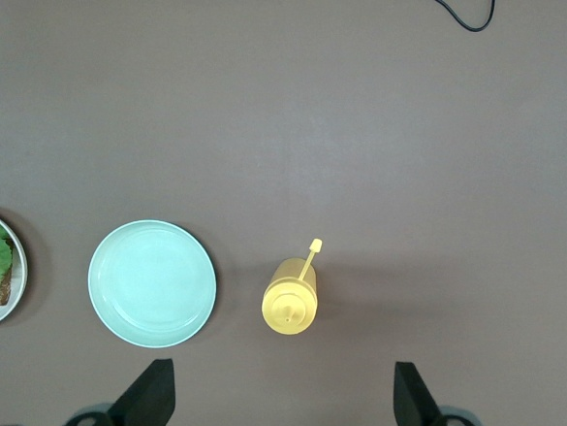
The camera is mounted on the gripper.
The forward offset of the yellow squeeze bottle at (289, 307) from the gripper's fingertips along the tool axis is 0.244 m.
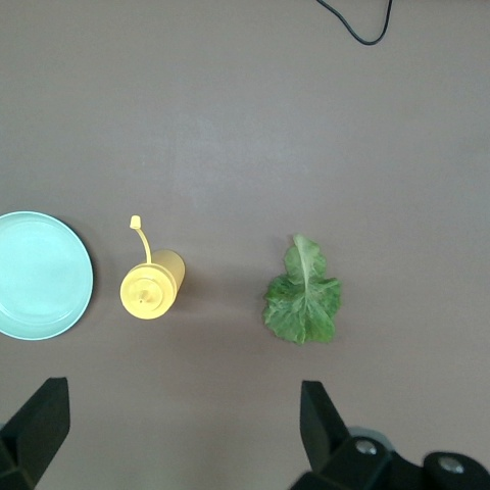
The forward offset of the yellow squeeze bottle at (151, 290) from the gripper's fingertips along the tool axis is 0.282 m.
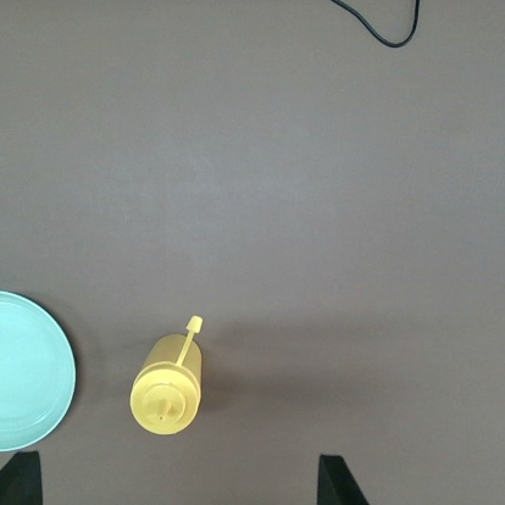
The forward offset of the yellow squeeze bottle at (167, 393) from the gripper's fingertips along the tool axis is 0.244 m.
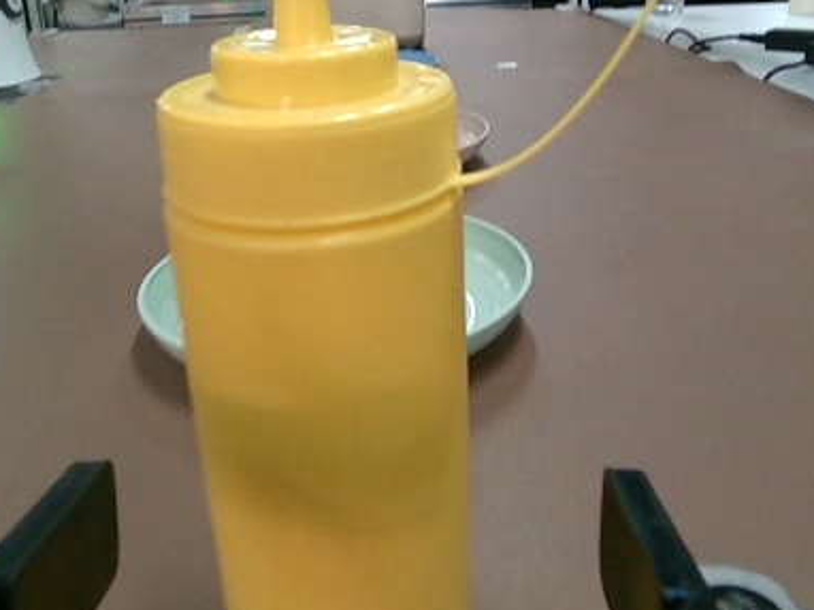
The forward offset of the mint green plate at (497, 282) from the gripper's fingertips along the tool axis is 0.269 m.
